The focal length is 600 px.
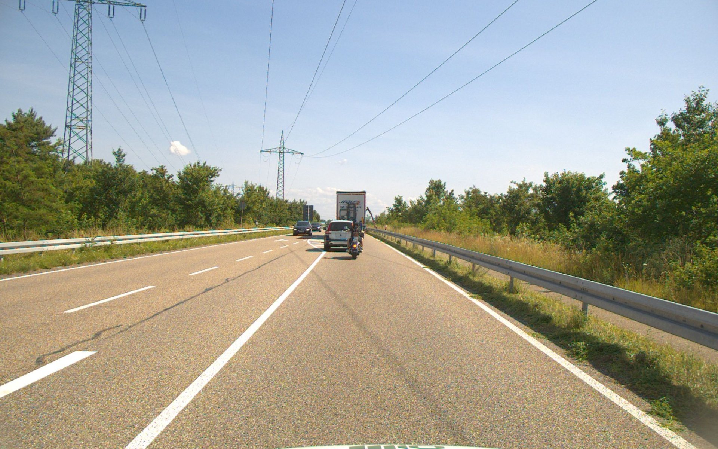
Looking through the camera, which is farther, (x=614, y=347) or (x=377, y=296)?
(x=377, y=296)

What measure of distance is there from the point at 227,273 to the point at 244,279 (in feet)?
6.97

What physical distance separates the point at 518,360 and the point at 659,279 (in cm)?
802

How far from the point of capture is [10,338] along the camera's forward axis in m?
7.61

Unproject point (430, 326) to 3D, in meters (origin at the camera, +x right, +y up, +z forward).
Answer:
(0.97, -1.49, 8.96)

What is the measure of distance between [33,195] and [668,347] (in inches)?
1281

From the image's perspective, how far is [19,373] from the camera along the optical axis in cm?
589

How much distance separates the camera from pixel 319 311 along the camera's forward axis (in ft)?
33.6

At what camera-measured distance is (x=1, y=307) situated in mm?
10301

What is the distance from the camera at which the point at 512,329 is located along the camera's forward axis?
877cm

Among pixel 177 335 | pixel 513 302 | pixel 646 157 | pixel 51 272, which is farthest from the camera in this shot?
pixel 646 157

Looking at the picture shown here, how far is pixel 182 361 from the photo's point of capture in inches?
258

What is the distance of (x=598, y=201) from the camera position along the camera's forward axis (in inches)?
1723

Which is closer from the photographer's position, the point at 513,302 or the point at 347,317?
the point at 347,317

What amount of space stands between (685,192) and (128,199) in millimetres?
32649

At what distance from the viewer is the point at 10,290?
12.6 metres

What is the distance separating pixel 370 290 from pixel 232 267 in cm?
729

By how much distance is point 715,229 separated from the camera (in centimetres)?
1732

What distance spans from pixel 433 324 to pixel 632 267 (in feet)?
25.1

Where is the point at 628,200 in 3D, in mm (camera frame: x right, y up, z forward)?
(7884, 588, 18071)

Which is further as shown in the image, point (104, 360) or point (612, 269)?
point (612, 269)

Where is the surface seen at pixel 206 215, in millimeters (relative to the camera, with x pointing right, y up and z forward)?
(-13520, 460, 51637)

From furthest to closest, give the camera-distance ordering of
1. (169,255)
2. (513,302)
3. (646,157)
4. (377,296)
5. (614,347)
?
(169,255) → (646,157) → (377,296) → (513,302) → (614,347)
